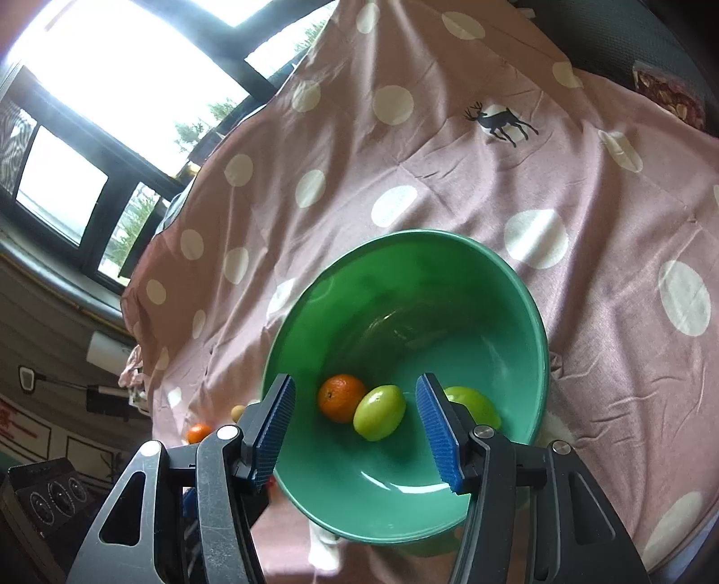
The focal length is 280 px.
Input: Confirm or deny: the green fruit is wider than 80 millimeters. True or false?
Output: false
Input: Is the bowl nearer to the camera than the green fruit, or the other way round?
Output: bowl
